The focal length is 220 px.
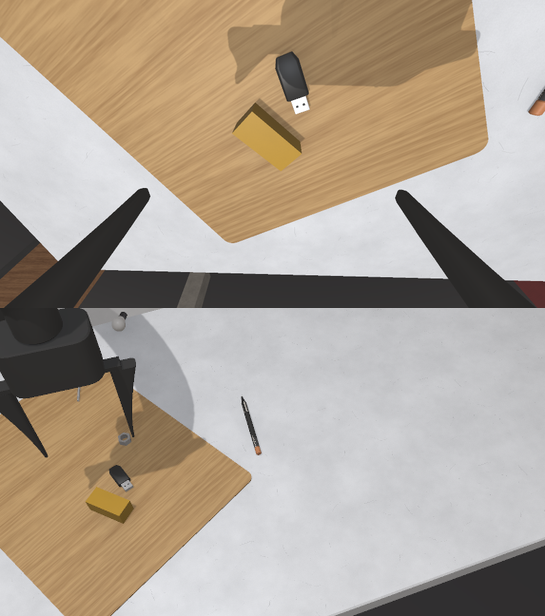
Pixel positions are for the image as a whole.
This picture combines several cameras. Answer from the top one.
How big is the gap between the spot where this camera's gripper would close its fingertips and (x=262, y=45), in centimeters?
11.4

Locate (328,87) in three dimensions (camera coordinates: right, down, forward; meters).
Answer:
(0.043, -0.051, 0.165)

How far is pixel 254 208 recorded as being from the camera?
237mm

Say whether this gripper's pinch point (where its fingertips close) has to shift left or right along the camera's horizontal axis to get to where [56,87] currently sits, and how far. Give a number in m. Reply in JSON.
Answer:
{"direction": "left", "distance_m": 0.178}

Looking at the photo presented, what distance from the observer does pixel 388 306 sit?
87.72 inches

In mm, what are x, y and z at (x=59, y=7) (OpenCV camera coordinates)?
(-143, -99, 145)

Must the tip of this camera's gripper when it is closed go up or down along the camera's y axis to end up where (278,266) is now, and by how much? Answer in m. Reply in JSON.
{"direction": "down", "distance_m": 0.141}

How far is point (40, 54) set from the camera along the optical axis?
16.1 cm

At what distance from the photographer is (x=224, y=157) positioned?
204mm

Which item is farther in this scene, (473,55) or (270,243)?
(270,243)

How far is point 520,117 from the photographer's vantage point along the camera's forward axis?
6.80 inches

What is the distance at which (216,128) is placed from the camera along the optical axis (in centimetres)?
18.8

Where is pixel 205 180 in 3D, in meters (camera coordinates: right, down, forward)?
(-0.068, 0.028, 0.220)

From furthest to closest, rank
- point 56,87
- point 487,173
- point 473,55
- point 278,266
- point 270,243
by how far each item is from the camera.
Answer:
point 278,266 → point 270,243 → point 487,173 → point 56,87 → point 473,55

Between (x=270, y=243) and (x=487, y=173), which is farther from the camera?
(x=270, y=243)

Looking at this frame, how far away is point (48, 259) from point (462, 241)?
172.7 cm

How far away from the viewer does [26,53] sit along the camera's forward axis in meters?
0.161

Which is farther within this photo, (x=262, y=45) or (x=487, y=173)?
(x=487, y=173)

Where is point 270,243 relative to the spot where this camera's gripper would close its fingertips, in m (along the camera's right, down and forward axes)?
(-0.003, 0.097, 0.186)

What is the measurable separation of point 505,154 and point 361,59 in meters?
0.162

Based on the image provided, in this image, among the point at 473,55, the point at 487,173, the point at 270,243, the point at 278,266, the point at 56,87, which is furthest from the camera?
the point at 278,266

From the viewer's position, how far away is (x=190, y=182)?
222 millimetres

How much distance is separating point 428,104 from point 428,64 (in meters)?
0.031

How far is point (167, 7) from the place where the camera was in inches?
5.60

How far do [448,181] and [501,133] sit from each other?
0.057 m

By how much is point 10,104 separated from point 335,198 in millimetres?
308

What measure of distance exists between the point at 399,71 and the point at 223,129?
145 millimetres
